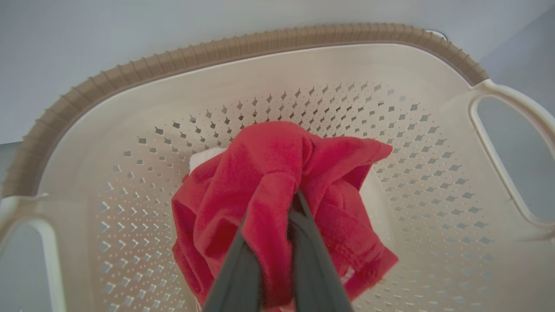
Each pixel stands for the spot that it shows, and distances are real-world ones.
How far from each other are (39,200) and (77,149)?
45 millimetres

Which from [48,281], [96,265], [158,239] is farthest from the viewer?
[158,239]

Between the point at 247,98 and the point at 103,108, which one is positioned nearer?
the point at 103,108

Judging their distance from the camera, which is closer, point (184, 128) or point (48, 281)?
point (48, 281)

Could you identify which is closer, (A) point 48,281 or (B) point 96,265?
(A) point 48,281

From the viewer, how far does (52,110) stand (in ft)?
0.426

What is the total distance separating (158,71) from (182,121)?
62mm

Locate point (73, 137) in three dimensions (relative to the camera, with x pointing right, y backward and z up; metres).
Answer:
(-0.153, -0.152, 0.023)

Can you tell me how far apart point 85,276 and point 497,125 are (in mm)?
699

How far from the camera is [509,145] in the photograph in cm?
42.6

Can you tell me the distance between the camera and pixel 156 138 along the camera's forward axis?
0.705 ft

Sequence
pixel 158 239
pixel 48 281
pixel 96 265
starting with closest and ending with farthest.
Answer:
pixel 48 281 < pixel 96 265 < pixel 158 239

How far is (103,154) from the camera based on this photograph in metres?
0.186

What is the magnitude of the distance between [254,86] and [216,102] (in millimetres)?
39

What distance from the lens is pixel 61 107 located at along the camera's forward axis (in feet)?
0.436

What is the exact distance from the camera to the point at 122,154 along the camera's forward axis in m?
0.203

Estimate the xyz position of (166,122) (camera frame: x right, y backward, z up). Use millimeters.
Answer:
(-106, -201, 43)

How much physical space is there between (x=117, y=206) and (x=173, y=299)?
0.390 ft

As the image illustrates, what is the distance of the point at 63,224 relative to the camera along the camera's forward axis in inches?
5.95

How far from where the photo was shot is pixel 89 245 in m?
0.172

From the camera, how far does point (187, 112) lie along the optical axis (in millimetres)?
200

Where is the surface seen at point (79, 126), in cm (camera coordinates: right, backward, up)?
(-14.7, -15.2, 3.1)

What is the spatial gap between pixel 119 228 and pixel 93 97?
13.6 centimetres
